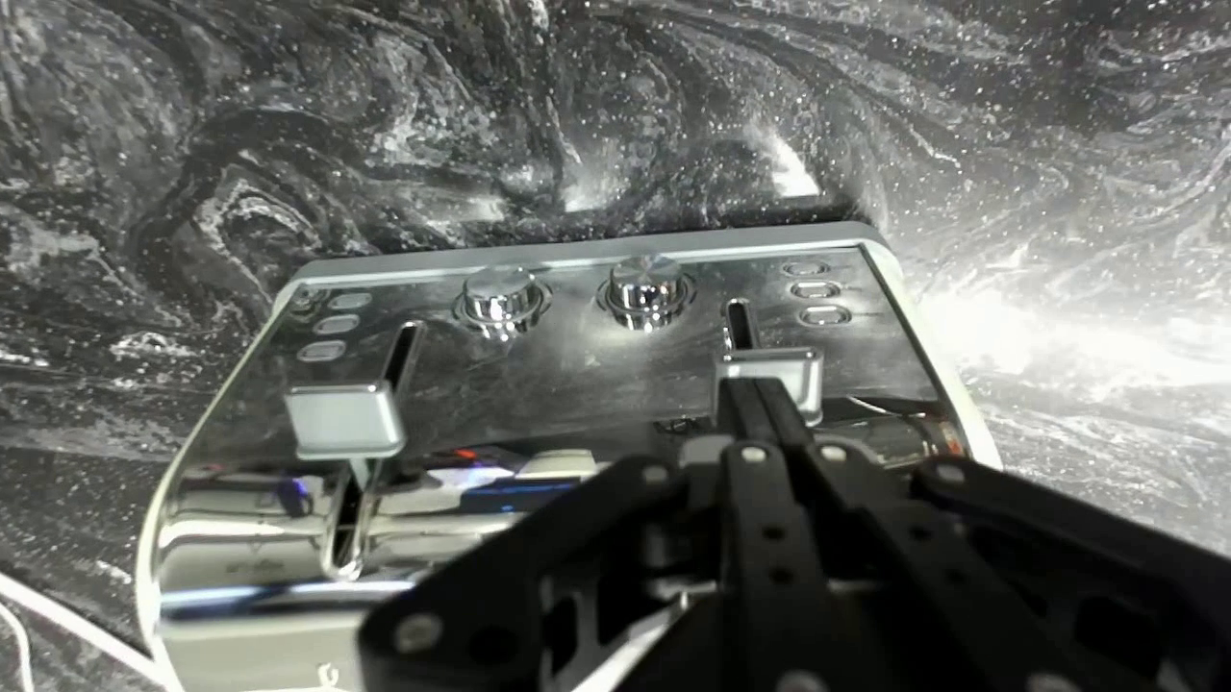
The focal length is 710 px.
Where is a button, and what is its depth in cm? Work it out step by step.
Location: (322, 352)
Edges: (297, 353), (345, 349)
Size in pixels = √((345 - 297)² + (353 - 349)²) = 48 px
Real size ≈ 1.8 cm
Distance from the camera = focal length · real size / size in pixels = 710 · 1.8 / 48 = 26.6 cm
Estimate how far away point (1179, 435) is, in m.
0.390
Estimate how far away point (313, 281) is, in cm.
30.5
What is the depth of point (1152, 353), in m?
0.360
